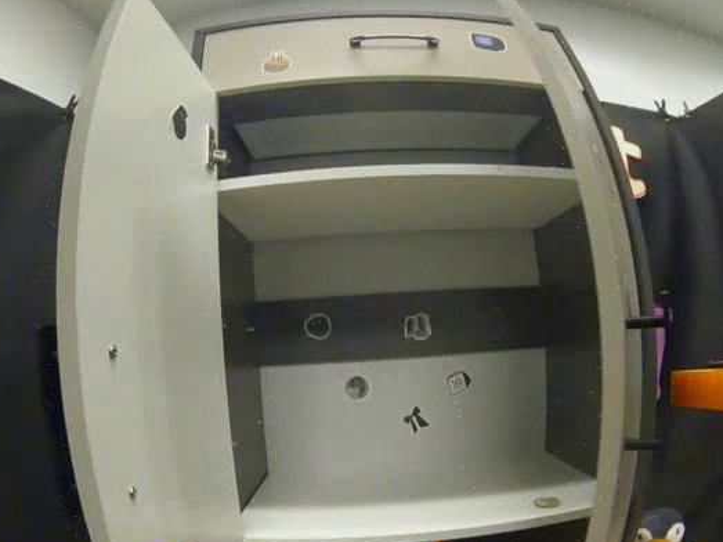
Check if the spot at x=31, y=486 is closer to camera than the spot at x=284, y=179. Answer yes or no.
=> No
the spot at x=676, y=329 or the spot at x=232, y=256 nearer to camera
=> The spot at x=232, y=256
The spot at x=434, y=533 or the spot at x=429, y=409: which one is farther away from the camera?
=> The spot at x=429, y=409
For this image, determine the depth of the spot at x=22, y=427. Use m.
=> ~0.693 meters
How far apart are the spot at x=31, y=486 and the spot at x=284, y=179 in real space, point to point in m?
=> ~0.895 meters
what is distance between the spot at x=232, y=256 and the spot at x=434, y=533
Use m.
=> ~0.456 meters
